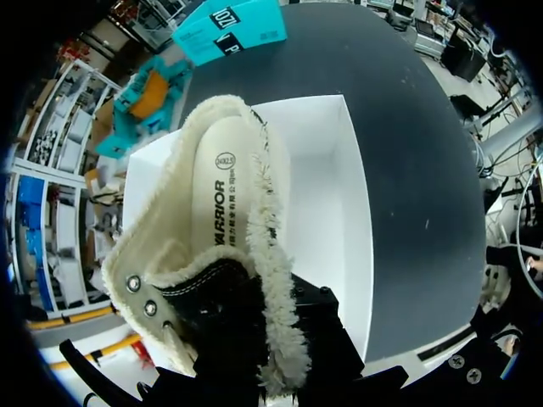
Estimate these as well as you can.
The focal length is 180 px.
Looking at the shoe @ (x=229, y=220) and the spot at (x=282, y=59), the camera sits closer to the shoe @ (x=229, y=220).
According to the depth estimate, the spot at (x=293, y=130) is 0.193 m from the camera.
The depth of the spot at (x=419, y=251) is 0.222 m.
